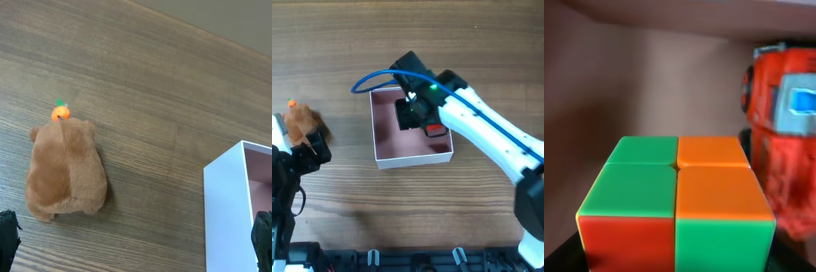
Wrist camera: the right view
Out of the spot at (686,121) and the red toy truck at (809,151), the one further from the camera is the spot at (686,121).
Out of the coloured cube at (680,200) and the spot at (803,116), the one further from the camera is the spot at (803,116).
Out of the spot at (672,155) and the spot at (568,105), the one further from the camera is the spot at (568,105).
